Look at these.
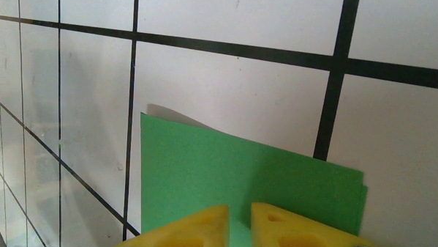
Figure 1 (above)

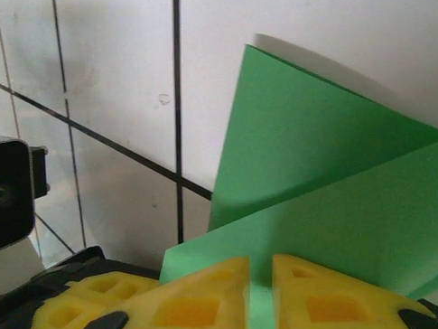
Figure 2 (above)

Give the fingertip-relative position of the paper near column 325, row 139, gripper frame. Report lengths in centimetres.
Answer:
The paper near column 325, row 139 is 1.6 centimeters to the right, 3.4 centimeters up and 1.1 centimeters forward.
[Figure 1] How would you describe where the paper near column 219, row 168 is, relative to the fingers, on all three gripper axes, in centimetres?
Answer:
You'd move 0.7 centimeters to the left, 0.7 centimeters up and 1.8 centimeters forward.
